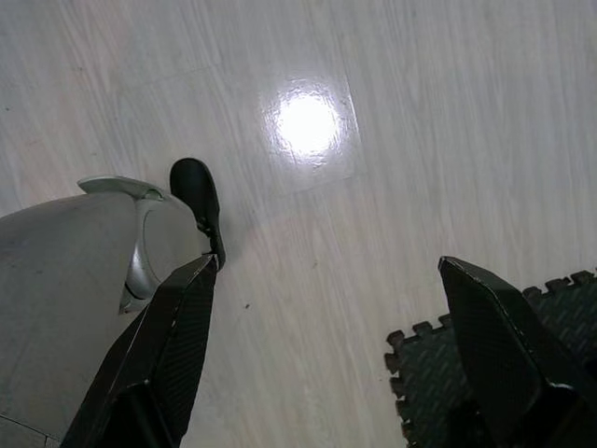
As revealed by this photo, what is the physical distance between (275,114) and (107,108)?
25.2 centimetres

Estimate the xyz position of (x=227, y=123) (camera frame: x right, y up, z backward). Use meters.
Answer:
(-0.112, 0.150, -0.589)

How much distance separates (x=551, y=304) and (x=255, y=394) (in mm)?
529

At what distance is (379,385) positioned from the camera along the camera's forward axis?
67.2 centimetres

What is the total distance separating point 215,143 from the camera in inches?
23.28

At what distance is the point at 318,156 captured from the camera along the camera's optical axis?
0.61 meters

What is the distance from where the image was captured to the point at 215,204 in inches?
23.36

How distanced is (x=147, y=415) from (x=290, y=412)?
67.4 cm

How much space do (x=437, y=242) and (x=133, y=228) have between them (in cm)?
53.3

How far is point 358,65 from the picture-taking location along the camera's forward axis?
600mm

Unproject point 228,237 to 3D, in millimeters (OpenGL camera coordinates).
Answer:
(-115, -29, -615)

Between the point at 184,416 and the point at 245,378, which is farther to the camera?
the point at 245,378

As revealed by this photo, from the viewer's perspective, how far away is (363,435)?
68.6cm

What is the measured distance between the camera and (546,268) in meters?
0.67

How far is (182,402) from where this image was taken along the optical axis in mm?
77

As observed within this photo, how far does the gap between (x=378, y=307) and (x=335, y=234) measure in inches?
5.94

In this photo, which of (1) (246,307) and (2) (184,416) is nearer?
(2) (184,416)

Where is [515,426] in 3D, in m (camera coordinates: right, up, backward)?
(0.042, -0.040, -0.073)

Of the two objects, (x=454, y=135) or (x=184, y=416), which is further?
(x=454, y=135)

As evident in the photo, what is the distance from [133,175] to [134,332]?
0.56 meters

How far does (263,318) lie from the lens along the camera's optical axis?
2.101 feet
